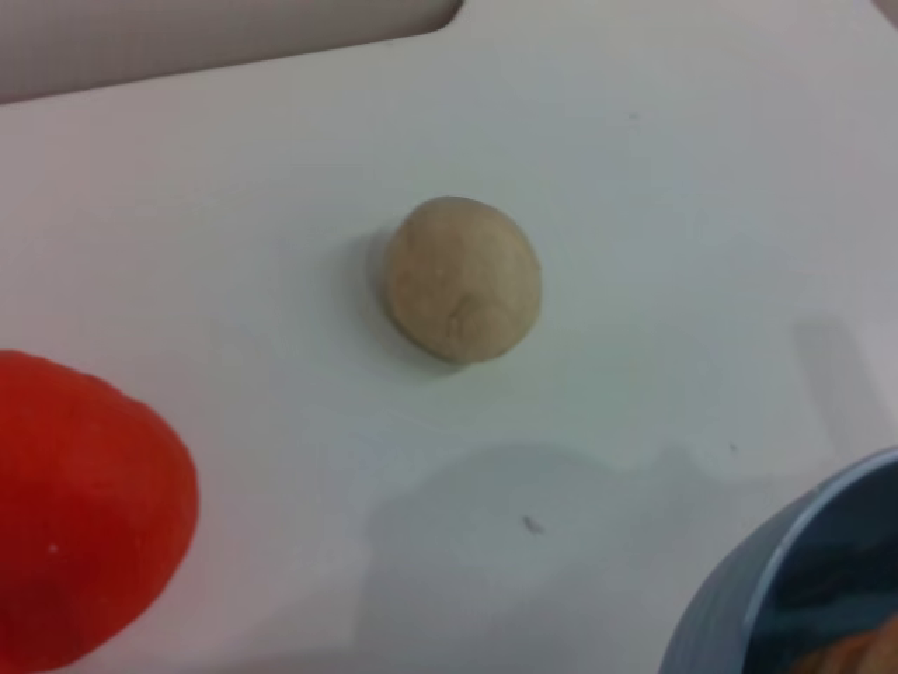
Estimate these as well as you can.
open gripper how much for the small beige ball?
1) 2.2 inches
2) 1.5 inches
1
